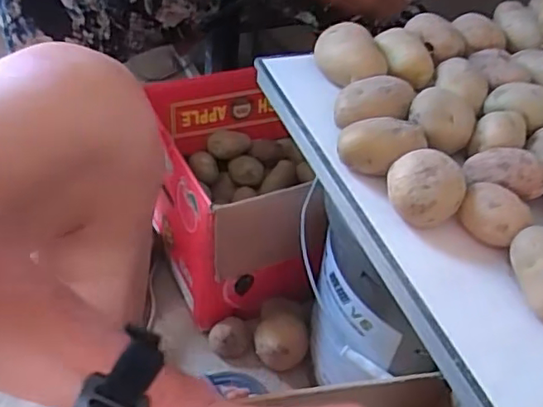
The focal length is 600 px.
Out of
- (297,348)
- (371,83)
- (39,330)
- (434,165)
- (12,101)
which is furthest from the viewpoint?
(297,348)

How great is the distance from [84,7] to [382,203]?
1.436ft

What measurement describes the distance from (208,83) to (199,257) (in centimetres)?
26.7

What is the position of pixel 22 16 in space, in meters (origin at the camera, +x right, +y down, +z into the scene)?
(-0.278, -0.209, 0.669)

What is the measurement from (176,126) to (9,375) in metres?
0.61

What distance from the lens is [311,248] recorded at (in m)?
0.70

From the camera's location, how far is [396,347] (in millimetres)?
594

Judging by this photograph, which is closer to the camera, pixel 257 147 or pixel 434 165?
pixel 434 165

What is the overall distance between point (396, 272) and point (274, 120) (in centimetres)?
53.5

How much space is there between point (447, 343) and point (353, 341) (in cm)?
23.6

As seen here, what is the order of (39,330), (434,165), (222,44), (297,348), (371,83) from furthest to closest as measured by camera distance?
(222,44), (297,348), (371,83), (434,165), (39,330)

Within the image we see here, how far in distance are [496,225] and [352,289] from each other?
205 mm

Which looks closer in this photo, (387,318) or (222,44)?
(387,318)

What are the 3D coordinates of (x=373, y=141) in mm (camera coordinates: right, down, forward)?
(84, -52, 496)

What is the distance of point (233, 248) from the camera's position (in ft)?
2.34

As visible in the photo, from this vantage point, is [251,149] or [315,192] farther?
[251,149]

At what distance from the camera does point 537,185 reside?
1.562 feet

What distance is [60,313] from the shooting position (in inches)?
12.02

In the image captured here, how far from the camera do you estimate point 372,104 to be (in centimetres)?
53.8

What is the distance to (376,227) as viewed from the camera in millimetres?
470

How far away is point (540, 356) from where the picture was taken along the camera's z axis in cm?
40.6

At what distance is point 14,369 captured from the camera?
0.31 metres

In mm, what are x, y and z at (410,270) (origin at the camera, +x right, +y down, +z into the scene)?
(102, 50, 443)
